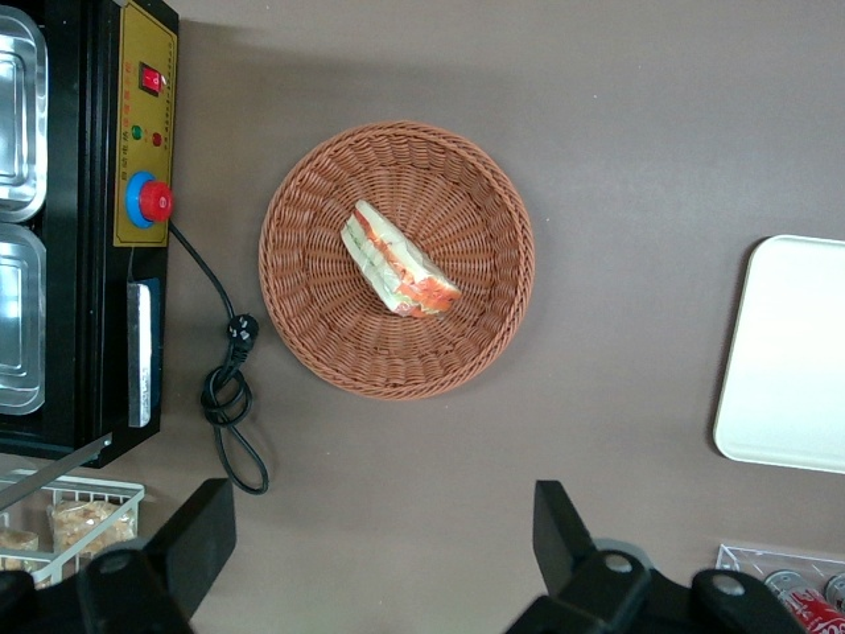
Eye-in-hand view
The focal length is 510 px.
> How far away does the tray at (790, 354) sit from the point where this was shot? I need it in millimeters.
584 mm
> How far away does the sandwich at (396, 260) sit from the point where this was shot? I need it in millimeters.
485 mm
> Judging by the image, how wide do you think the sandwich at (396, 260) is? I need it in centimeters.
5.6 cm
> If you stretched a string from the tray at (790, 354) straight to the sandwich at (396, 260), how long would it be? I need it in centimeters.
46.6 cm
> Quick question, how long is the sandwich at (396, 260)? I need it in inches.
5.5 in
